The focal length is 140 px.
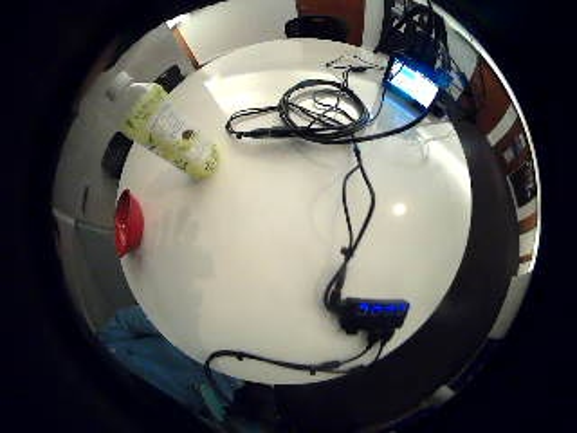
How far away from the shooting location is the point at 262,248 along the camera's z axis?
160 millimetres

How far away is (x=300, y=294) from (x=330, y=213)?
0.103m

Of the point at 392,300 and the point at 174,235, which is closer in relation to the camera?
the point at 392,300

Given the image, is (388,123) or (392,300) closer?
(392,300)

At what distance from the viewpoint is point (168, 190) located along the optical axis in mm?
205

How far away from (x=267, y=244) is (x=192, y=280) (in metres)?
0.139

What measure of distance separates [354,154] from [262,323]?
0.260 metres

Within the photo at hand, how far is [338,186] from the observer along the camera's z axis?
16.7cm

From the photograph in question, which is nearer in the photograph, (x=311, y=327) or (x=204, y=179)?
(x=311, y=327)

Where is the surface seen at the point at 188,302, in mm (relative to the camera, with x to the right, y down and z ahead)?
(-166, 149, 152)

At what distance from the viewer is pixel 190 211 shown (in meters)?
0.187

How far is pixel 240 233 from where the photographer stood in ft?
0.552

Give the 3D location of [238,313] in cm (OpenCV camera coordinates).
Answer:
(-7.1, 13.8, 14.3)

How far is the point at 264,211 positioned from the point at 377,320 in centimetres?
19.1

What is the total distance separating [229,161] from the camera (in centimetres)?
19.9

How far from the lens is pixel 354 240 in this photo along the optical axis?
14.7 cm

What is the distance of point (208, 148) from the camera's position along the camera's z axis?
16.7cm

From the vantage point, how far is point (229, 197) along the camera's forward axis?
0.601 feet

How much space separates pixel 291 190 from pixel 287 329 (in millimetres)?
177

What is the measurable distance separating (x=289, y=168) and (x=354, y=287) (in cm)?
17.2

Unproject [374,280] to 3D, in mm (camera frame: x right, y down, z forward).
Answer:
(96, 86, 134)
